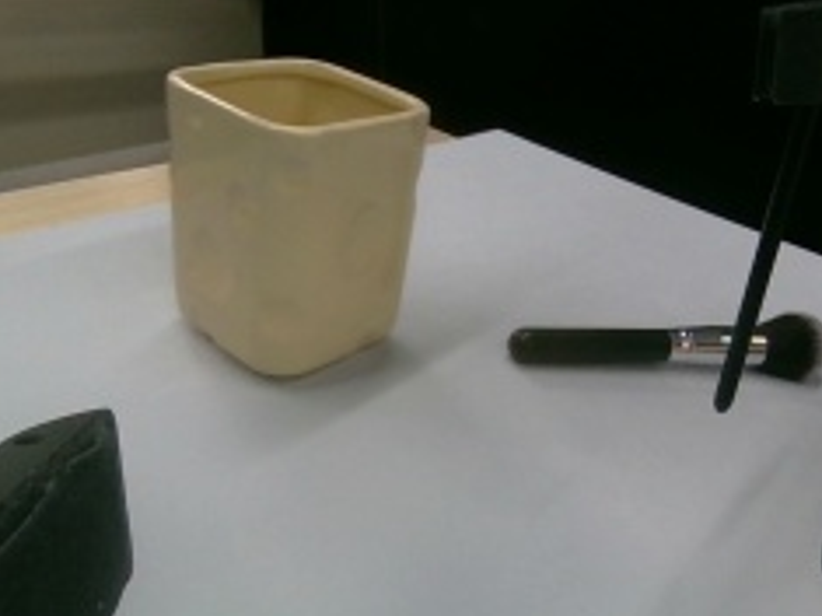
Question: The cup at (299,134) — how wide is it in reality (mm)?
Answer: 96

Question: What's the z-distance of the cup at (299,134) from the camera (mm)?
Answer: 255

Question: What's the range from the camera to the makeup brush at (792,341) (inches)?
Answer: 14.5

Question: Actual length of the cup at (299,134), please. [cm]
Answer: 13.6

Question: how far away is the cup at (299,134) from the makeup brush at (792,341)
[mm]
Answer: 259

